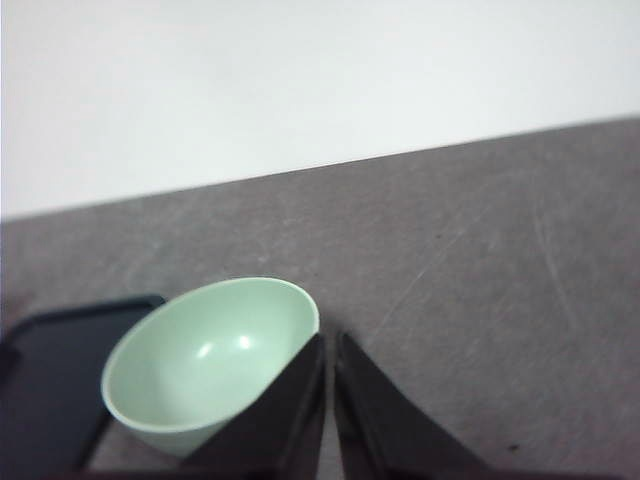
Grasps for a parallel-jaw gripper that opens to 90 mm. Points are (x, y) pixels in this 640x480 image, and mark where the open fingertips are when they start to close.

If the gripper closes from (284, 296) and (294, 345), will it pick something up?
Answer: No

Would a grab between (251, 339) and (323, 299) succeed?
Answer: Yes

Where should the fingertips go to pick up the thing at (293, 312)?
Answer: [[89, 440], [168, 395]]

